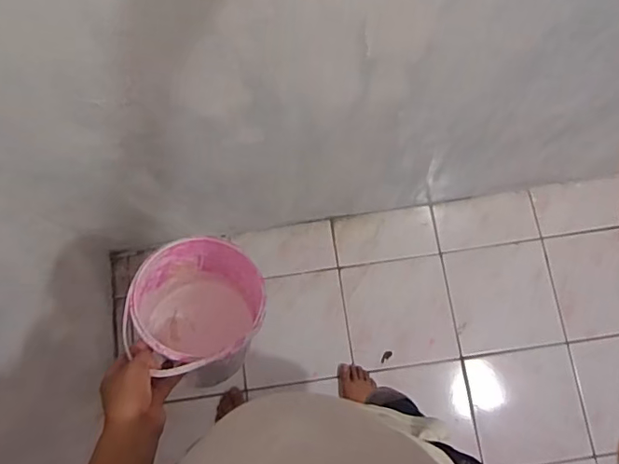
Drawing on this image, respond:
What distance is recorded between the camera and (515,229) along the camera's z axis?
4.956 feet

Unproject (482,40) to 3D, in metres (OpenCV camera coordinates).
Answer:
(0.232, -0.257, 0.703)

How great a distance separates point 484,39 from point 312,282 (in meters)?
0.93

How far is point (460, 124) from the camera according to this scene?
98.0cm

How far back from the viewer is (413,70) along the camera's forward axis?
76.1cm

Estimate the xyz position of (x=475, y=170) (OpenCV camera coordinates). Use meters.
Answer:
(0.404, -0.148, 1.268)

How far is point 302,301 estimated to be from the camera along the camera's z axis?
1496 mm

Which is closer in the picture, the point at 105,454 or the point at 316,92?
the point at 105,454

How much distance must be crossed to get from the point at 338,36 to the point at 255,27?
4.45 inches

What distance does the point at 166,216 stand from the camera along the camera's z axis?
3.941ft

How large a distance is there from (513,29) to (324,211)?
2.558 ft

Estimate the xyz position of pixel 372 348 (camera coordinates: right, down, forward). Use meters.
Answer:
(0.176, 0.325, 1.464)

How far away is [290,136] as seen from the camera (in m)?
0.91

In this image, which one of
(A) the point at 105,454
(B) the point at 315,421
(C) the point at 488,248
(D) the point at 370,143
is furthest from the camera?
(C) the point at 488,248

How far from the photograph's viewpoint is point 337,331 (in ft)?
4.85

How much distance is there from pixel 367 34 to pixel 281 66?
121 mm

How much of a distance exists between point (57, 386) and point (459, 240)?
1.10 metres

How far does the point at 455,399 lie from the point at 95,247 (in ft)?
3.47

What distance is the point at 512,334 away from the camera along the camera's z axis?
1485 mm

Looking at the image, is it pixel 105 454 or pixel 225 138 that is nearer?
pixel 105 454

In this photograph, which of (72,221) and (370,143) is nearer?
(370,143)

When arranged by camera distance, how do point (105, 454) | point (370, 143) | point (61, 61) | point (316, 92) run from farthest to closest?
point (370, 143), point (316, 92), point (61, 61), point (105, 454)

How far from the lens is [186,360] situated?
688 millimetres
